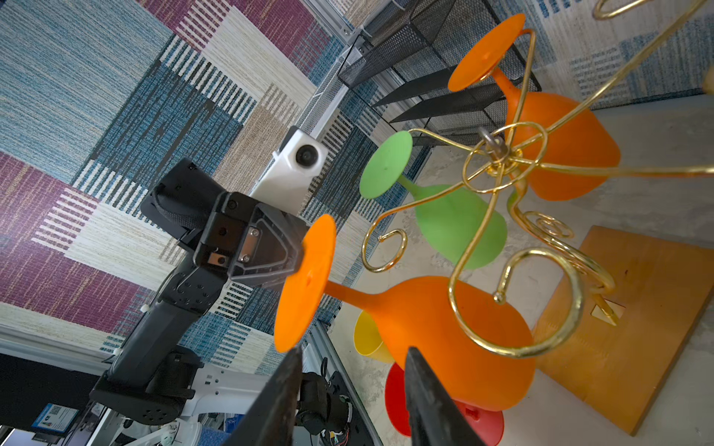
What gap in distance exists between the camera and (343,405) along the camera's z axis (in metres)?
0.563

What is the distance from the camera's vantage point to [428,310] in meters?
0.161

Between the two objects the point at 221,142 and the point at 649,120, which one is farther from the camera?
the point at 221,142

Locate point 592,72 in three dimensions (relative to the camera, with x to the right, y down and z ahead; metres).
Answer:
(0.430, -0.249, 0.451)

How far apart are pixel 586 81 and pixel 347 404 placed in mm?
784

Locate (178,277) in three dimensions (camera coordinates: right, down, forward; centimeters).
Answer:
(-19.3, 6.0, 27.7)

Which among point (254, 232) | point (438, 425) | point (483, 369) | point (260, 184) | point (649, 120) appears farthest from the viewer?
point (649, 120)

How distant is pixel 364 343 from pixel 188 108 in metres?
0.645

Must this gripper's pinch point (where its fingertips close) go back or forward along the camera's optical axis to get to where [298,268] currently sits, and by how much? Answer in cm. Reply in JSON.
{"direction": "forward", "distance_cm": 7.7}

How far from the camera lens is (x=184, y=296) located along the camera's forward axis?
0.930 ft

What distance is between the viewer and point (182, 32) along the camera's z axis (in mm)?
581

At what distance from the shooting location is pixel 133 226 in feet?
2.000

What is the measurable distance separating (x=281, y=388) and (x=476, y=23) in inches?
25.63

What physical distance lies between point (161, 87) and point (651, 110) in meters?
0.956

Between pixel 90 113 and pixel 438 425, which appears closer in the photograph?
pixel 438 425

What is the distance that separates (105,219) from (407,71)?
843 millimetres

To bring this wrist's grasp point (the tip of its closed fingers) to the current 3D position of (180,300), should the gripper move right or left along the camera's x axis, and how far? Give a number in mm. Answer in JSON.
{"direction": "left", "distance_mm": 195}

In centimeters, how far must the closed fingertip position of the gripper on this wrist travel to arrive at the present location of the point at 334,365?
67.3

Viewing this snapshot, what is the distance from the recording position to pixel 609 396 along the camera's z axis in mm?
285

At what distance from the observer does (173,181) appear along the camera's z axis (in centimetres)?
25.1

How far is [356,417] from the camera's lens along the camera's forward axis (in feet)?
1.797

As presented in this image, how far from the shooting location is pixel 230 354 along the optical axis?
769 mm

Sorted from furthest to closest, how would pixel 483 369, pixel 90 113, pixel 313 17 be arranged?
pixel 313 17 → pixel 90 113 → pixel 483 369

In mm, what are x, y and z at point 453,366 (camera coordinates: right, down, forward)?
(63, 85, 157)

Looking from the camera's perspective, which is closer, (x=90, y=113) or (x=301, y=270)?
(x=301, y=270)

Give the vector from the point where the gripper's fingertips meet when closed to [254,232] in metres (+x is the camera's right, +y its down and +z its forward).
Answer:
(-0.083, -0.041, 0.122)

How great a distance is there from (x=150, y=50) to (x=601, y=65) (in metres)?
0.902
